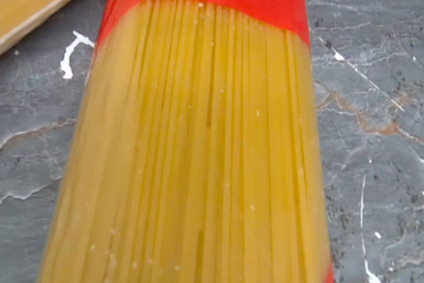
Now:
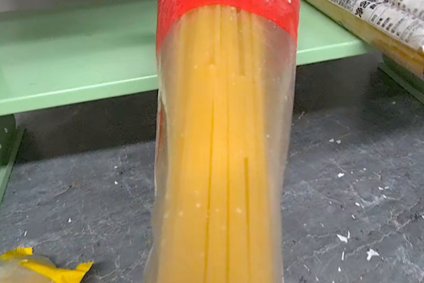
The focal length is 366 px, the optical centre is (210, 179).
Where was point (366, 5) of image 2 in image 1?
out of view
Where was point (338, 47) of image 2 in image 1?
out of view
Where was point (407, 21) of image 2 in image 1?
out of view
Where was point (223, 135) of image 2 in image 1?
moved
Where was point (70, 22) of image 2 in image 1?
out of view
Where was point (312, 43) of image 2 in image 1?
out of view
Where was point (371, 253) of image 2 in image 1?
out of view
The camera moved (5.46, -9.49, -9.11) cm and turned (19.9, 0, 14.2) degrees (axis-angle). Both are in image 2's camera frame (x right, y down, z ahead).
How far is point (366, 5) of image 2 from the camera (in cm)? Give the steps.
In image 1: out of view, so can't triangulate
Estimated depth ≈ 26.0 cm
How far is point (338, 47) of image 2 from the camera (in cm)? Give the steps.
In image 1: out of view, so can't triangulate
Estimated depth ≈ 27.3 cm
